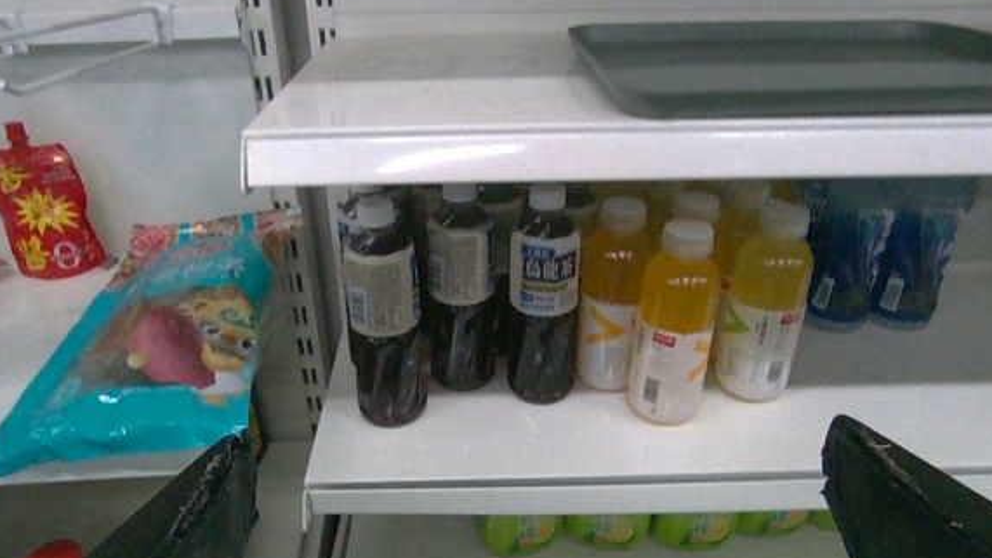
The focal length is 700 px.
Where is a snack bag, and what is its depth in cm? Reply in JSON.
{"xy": [33, 183], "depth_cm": 74.2}
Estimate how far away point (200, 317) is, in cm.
62.6
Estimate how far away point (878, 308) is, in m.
0.768
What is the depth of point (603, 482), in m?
0.583
